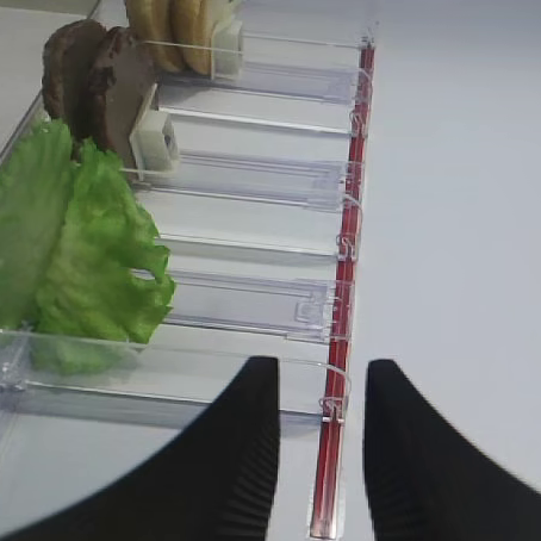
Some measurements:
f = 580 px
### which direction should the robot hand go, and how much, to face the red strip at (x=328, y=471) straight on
0 mm to the right / 127 mm down

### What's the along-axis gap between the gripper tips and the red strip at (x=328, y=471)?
121 mm

